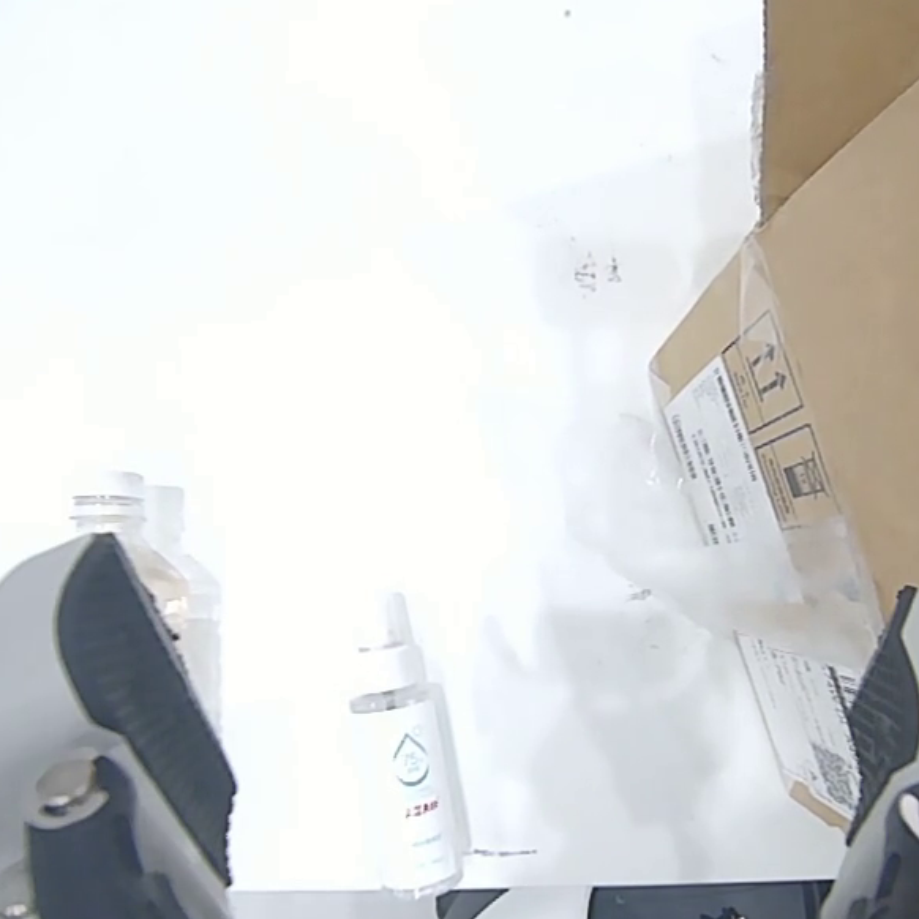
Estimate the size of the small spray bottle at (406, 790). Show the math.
Physical span ≈ 13.1 cm
Edge pixels: (371, 614), (428, 896)
Span in the image = √((428 − 371)² + (896 − 614)²) = 288 px
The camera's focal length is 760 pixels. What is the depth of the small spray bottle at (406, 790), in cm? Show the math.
Depth = focal length × physical span / span in the image = 760 × 13.1 / 288 = 34.6 cm
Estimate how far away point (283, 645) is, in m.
0.375
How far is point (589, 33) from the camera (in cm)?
39.0
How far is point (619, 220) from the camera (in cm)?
38.9
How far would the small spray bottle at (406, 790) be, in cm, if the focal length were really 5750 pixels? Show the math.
Depth = focal length × physical span / span in the image = 5750 × 13.1 / 288 = 261.5 cm
